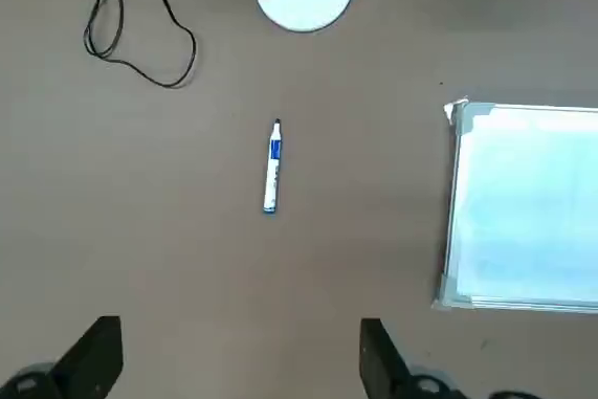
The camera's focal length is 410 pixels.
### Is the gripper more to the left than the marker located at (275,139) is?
yes

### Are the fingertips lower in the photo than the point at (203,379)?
no

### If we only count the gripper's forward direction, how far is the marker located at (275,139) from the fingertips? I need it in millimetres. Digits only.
443

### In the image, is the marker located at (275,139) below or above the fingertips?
above

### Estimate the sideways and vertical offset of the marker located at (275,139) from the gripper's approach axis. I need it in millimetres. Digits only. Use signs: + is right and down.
[17, -71]

